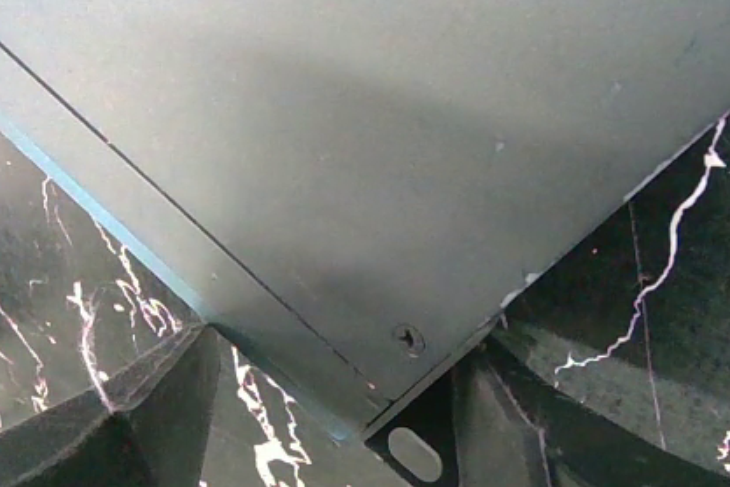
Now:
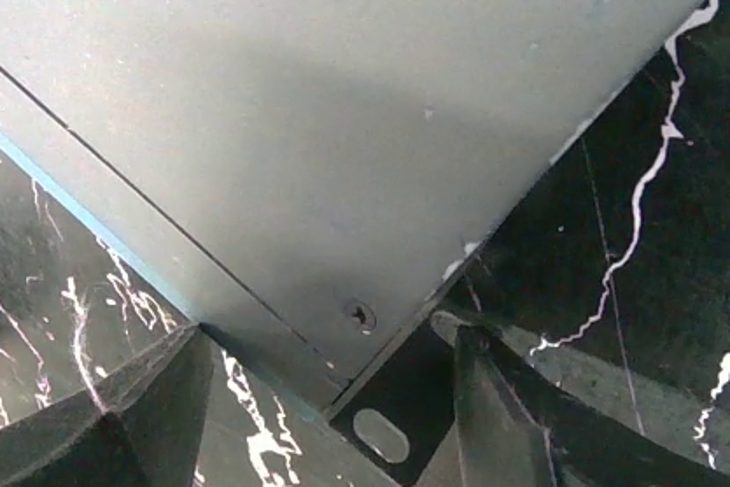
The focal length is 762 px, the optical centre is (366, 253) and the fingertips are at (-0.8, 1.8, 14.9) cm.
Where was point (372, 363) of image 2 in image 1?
[416, 385]
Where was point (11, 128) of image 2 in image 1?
[34, 129]
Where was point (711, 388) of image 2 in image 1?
out of view
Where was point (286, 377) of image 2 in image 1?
[316, 392]
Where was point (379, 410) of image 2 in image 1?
[413, 429]
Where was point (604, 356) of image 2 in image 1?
[631, 376]
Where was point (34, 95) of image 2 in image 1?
[63, 97]
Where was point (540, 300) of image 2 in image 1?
[568, 319]
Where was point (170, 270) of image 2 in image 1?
[198, 278]
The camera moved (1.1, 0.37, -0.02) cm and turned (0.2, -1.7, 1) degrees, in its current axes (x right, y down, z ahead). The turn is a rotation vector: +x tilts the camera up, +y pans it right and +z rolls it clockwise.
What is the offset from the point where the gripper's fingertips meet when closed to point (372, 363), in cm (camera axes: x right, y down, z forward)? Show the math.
Match in image 1: (416, 385)
Lens distortion: small
Without the rotation = (416, 385) rotated by (-0.2, 1.7, -1) degrees = (441, 387)
Disparity in x = 441 - 372 = 69 px
Pixels from centre = 441 - 366 = 75 px
Depth = (focal length * move right - pixels from centre * move ahead) / disparity = (762 * 1.1 - 75 * (-0.02)) / 69 = (838.2 - (-1.5)) / 69 = 839.7 / 69 = 12.2 cm
Right of the camera = (x - centre x) * depth / focal length = (372 - 366) * 12.2 / 762 = 0.1 cm
Down from the camera = (y - centre y) * depth / focal length = (363 - 253) * 12.2 / 762 = 1.8 cm
Offset = (right, down, depth) - fingertips = (0.1, 1.8, 12.2) - (-0.8, 1.8, 14.9) = (0.9, 0.0, -2.7) cm
Between the fingers? no
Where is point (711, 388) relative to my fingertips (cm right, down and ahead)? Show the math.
Match in image 1: out of view, so can't triangulate
Depth ~ 14.2 cm
Right of the camera = (x - centre x) * depth / focal length = (711 - 366) * 14.2 / 762 = 6.4 cm
Down from the camera = (y - centre y) * depth / focal length = (388 - 253) * 14.2 / 762 = 2.5 cm
Offset = (right, down, depth) - fingertips = (6.4, 2.5, 14.2) - (-0.8, 1.8, 14.9) = (7.2, 0.7, -0.7) cm
Between the fingers? no
